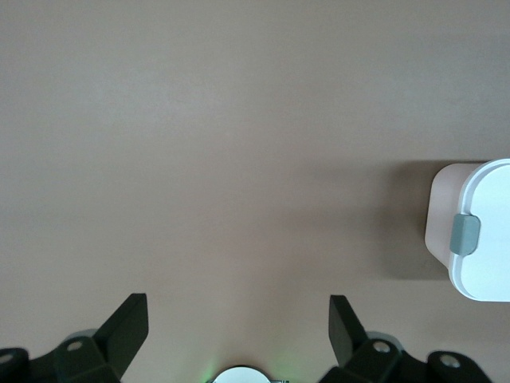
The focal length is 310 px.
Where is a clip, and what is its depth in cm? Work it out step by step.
Pixel: (467, 237)
Edge pixels: (462, 256), (468, 214)
Span in the image = √((468 − 462)² + (256 − 214)²) = 42 px
Physical span ≈ 6.8 cm
Depth = focal length × physical span ÷ span in the image = 310 × 6.8 ÷ 42 = 50.2 cm
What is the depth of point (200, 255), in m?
0.654
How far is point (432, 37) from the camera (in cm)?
56.6
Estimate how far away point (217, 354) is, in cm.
70.5
